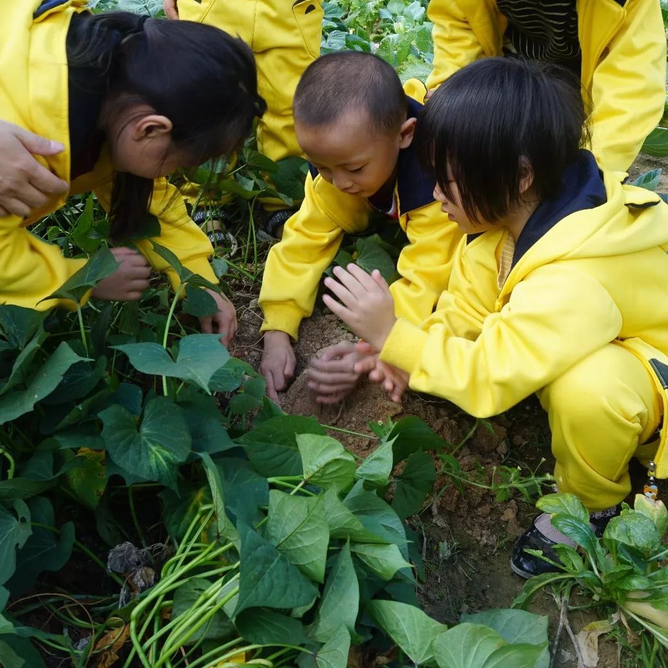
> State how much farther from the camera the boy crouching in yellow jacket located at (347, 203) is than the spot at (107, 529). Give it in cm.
39.6cm
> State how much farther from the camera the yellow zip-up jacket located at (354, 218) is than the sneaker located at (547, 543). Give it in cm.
36.7cm
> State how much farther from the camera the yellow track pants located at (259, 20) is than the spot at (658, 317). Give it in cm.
48.4cm
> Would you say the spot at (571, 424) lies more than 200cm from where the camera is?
No
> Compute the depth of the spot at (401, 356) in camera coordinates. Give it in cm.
120.2cm
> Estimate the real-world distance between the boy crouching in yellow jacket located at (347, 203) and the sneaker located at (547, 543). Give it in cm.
55.6cm
